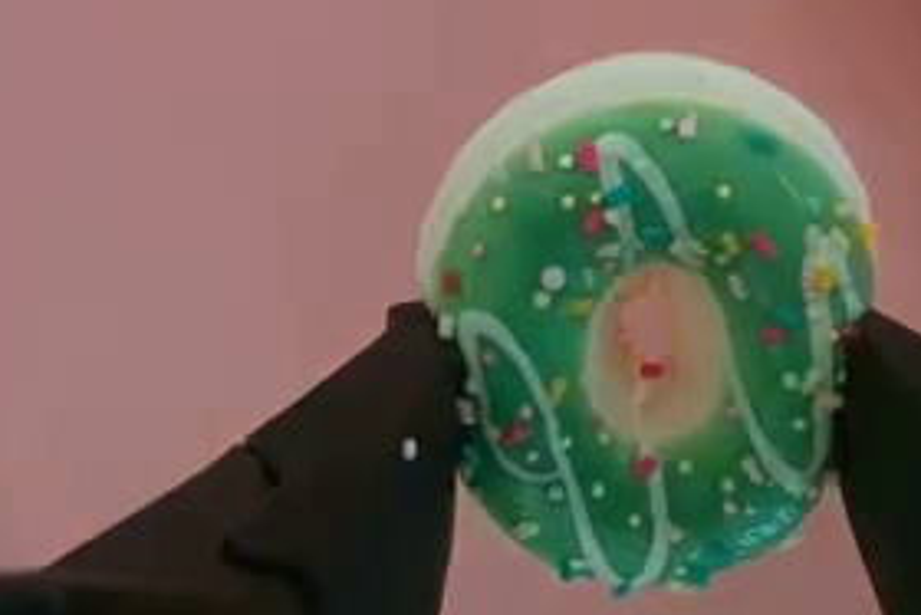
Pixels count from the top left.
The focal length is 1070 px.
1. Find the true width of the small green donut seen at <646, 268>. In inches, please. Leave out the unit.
1.6
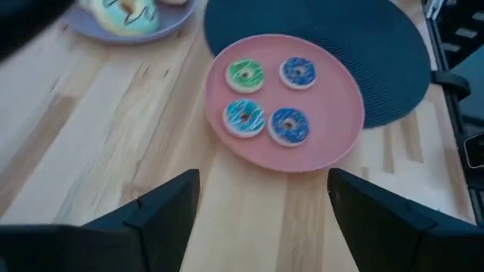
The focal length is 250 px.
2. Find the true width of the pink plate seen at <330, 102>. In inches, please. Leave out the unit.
7.6
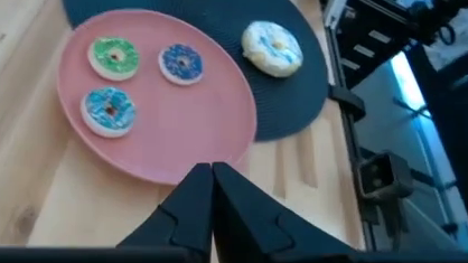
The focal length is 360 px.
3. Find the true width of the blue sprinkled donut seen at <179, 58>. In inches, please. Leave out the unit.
1.9
